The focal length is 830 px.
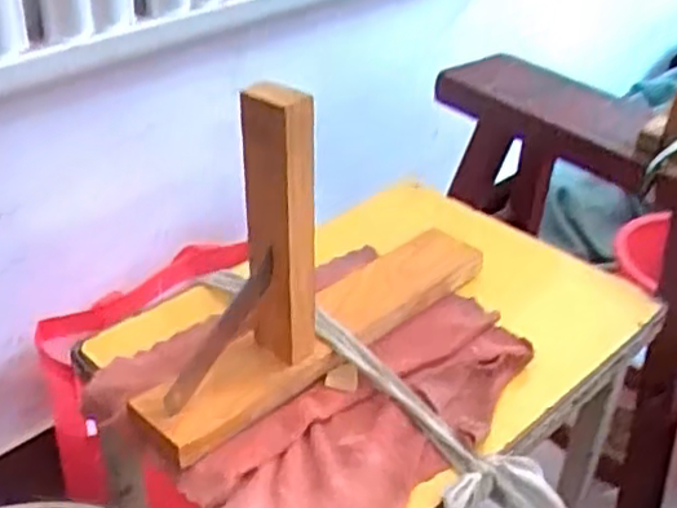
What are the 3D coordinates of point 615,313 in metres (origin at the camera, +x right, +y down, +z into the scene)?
(0.190, 0.041, 0.575)

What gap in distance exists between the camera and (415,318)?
548 millimetres

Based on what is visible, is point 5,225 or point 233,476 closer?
point 233,476

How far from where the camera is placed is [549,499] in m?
0.47

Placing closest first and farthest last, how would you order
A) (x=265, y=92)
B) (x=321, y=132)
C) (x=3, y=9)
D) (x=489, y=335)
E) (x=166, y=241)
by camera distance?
(x=265, y=92) → (x=489, y=335) → (x=3, y=9) → (x=166, y=241) → (x=321, y=132)

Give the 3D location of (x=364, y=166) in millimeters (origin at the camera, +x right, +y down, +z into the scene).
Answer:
(40, -134, 1271)

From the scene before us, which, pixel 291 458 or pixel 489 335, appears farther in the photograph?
pixel 489 335

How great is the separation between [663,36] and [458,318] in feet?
4.02

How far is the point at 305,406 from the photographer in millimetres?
464

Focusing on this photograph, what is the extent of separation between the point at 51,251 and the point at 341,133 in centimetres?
52.9

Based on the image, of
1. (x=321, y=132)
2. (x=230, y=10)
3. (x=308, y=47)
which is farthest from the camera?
(x=321, y=132)

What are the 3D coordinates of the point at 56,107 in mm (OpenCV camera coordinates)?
(-222, -115, 651)

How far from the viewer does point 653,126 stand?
2.679 ft

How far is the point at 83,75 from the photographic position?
0.68 metres

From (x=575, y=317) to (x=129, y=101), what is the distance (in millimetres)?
416

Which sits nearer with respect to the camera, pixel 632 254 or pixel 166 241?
pixel 166 241

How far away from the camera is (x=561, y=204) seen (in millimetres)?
1351

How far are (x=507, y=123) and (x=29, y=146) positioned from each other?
53.1 centimetres

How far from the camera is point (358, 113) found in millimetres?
1146

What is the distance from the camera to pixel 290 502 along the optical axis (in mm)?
412

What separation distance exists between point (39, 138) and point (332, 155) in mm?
604

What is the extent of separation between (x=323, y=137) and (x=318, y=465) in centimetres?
78.0

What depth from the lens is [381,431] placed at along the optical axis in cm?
45.7
